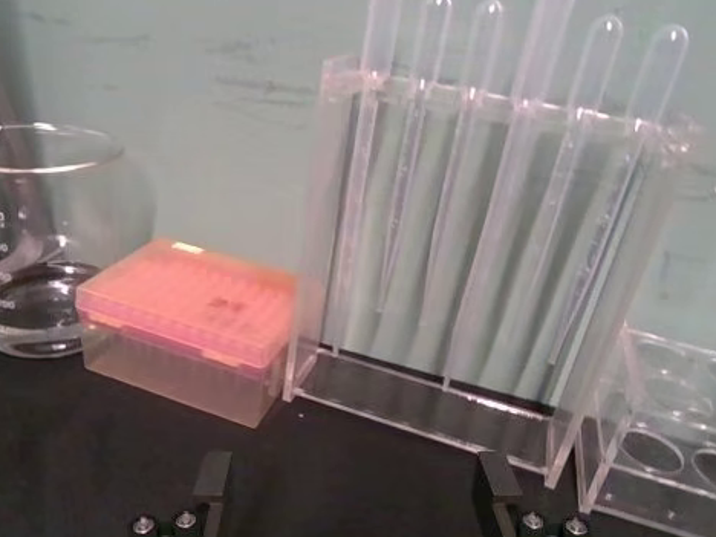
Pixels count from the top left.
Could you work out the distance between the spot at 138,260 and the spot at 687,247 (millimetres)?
around 307 mm
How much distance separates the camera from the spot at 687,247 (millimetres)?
around 322 mm
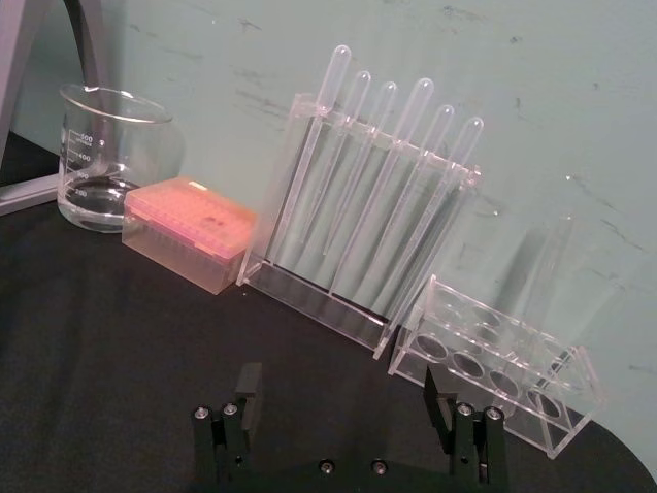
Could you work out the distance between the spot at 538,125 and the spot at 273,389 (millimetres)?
around 301 mm
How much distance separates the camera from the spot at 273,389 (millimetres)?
around 305 mm
